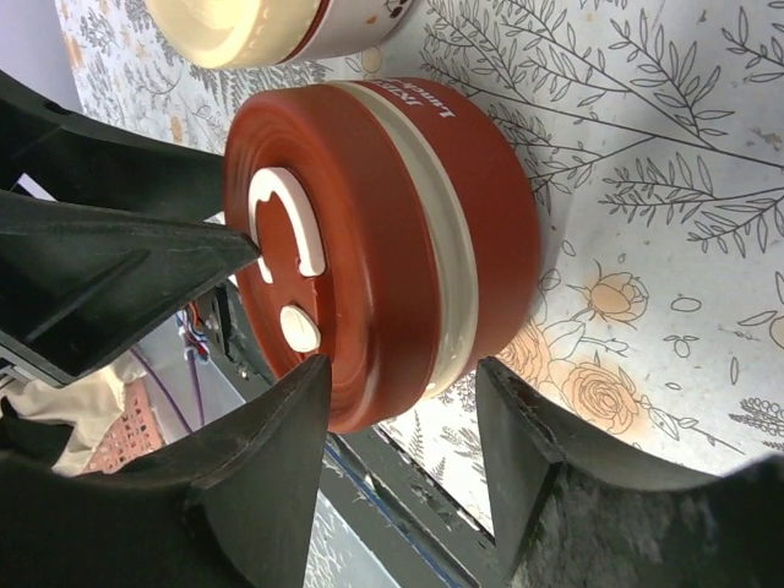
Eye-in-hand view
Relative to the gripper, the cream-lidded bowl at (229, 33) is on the left.
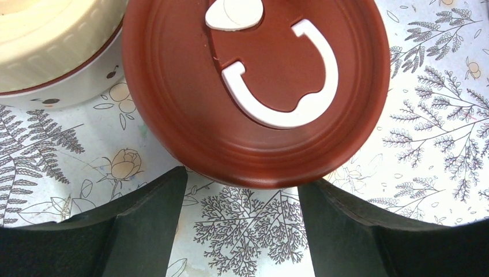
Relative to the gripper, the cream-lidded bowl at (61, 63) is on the left.
